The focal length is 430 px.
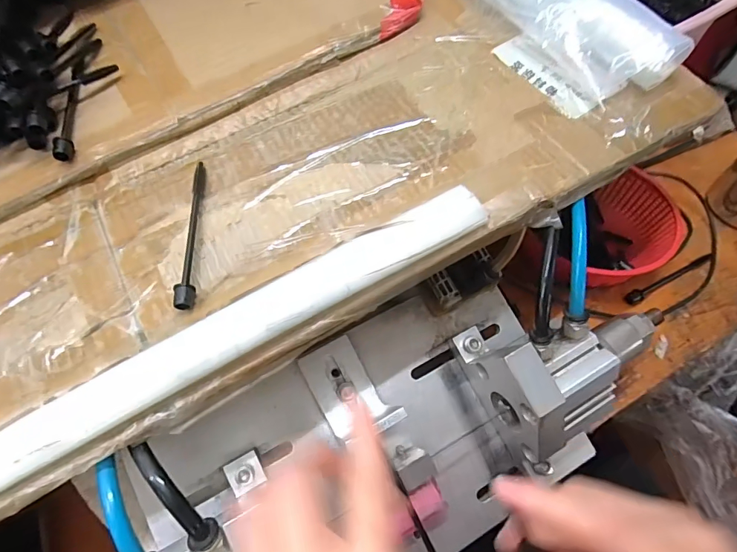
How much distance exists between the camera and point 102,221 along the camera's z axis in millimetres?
255

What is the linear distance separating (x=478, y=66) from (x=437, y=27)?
55 mm

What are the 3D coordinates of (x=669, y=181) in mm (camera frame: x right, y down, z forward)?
(295, -92, 424)

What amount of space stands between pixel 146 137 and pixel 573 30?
29.6 centimetres

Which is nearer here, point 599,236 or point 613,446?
point 599,236

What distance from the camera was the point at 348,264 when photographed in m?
0.220

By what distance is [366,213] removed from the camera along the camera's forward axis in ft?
0.817

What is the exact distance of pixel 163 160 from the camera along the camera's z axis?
277mm

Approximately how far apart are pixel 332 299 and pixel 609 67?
24.2cm

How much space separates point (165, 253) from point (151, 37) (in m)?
0.183

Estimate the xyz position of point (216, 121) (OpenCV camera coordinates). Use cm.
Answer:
(-10.5, -10.6, 29.2)

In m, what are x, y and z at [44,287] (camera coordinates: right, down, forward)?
(-0.180, 0.006, 0.234)

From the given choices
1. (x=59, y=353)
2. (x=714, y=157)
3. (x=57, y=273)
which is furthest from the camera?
(x=714, y=157)

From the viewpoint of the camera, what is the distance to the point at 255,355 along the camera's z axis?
212 mm

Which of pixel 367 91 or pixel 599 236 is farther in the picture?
pixel 599 236

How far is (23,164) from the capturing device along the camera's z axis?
0.865 ft

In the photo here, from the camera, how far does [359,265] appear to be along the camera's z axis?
22.0 centimetres

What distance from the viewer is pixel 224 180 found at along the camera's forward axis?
267 millimetres

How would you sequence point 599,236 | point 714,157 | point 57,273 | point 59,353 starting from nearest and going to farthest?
1. point 59,353
2. point 57,273
3. point 599,236
4. point 714,157

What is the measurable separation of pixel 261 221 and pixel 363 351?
4.47 inches

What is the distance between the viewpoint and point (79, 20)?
0.317m

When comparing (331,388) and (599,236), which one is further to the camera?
(599,236)

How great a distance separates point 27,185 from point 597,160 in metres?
0.354
